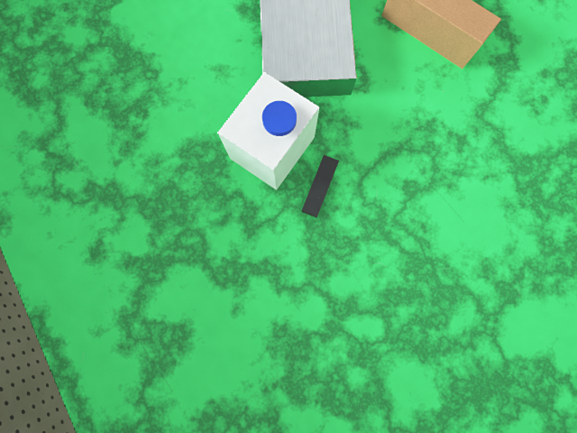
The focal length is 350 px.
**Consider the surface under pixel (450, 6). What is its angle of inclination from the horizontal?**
Roughly 0 degrees

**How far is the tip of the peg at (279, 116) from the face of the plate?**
Roughly 0.7 centimetres

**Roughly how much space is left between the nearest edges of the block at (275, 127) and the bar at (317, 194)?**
Roughly 2.0 centimetres

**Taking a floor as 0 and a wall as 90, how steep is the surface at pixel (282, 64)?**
Roughly 0 degrees

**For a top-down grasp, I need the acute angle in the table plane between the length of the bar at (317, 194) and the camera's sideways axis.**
Roughly 68 degrees

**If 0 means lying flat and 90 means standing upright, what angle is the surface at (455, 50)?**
Roughly 90 degrees

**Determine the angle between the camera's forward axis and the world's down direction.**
Roughly 10 degrees

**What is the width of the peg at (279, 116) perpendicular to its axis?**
Roughly 3.0 centimetres

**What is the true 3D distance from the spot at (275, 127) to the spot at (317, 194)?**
Roughly 8.7 centimetres

